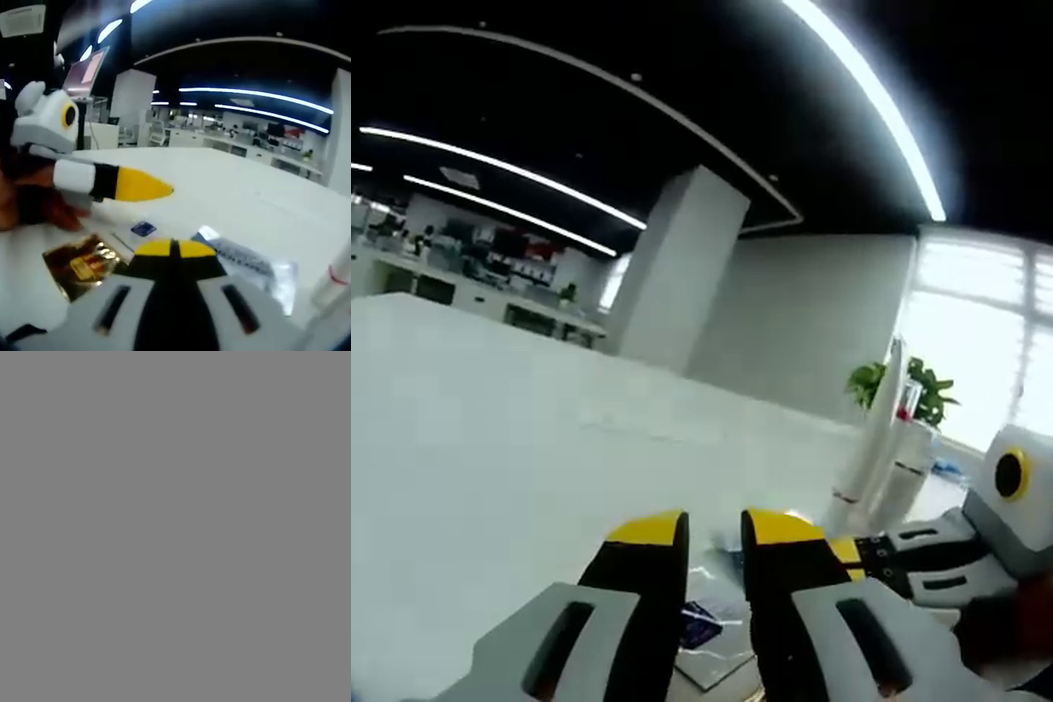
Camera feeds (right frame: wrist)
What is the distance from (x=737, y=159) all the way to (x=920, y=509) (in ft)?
9.536

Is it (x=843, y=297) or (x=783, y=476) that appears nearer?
(x=783, y=476)

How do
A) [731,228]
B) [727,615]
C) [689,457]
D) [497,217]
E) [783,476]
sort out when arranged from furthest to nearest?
[497,217], [731,228], [783,476], [689,457], [727,615]

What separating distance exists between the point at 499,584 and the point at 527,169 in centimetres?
503.2

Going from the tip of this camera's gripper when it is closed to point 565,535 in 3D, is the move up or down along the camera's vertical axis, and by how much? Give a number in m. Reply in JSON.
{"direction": "down", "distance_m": 0.036}

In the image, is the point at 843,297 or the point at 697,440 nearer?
the point at 697,440

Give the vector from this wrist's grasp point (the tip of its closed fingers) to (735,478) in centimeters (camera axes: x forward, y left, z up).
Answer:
(18.4, -3.3, -7.6)

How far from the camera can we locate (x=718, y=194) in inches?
110.49

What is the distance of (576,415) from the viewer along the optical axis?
316 mm

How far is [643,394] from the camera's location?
1.868 feet

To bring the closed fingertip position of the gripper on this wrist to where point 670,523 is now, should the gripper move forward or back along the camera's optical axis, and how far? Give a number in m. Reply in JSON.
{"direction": "back", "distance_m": 0.035}

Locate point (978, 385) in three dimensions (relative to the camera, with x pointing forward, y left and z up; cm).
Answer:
(157.1, -198.6, -20.8)

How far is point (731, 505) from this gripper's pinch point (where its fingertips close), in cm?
13.9

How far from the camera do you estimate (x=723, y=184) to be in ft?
9.218

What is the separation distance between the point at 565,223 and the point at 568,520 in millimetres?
5767

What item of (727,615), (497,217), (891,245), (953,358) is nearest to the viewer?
(727,615)

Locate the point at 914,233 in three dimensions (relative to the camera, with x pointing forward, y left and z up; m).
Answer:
(2.237, -1.952, 1.132)

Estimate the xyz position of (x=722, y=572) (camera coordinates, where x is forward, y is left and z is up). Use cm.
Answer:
(14.1, -1.0, -12.3)

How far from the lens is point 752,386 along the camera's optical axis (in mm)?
3216

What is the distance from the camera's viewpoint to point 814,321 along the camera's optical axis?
286.6cm

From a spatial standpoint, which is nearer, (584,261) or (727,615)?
(727,615)

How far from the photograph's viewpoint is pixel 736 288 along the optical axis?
12.812 feet

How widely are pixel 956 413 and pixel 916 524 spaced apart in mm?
2308

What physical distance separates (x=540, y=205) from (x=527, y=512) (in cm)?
587.3

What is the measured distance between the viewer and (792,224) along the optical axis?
3253mm

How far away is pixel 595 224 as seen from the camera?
4954 millimetres

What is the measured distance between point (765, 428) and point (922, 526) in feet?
1.768
